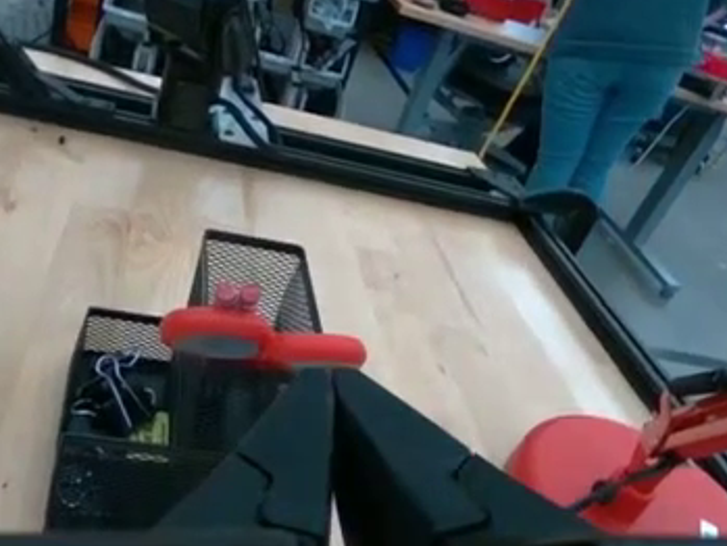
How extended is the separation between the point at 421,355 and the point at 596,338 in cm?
18.9

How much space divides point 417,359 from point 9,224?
301 mm

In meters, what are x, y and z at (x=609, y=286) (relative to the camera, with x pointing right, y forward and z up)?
(0.952, 2.827, -0.055)

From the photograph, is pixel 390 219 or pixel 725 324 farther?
pixel 725 324

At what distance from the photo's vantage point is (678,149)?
3.015 metres

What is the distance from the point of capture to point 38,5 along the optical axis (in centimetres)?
226.9

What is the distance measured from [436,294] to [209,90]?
27.9cm

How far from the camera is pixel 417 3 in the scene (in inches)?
88.55

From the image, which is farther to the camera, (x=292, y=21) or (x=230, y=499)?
(x=292, y=21)

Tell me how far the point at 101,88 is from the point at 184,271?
26.8cm

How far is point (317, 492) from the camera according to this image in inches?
2.55

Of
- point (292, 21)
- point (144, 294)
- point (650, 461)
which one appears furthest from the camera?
point (292, 21)

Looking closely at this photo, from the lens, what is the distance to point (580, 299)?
63.0 cm

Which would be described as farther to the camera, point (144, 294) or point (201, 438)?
point (144, 294)

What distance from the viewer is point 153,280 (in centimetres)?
44.4

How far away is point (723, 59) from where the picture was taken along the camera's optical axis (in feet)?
8.726

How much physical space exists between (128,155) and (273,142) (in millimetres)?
147

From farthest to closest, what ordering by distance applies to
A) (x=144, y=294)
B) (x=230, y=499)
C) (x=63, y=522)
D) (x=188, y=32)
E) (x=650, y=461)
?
(x=188, y=32)
(x=144, y=294)
(x=650, y=461)
(x=63, y=522)
(x=230, y=499)

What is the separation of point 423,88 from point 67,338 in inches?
93.74

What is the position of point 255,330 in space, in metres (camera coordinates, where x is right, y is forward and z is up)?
(-0.040, 0.244, -0.021)

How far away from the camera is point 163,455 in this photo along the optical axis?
0.284 metres

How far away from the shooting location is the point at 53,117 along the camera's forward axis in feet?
1.874

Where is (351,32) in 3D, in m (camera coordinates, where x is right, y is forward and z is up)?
(-0.049, 2.180, 0.771)
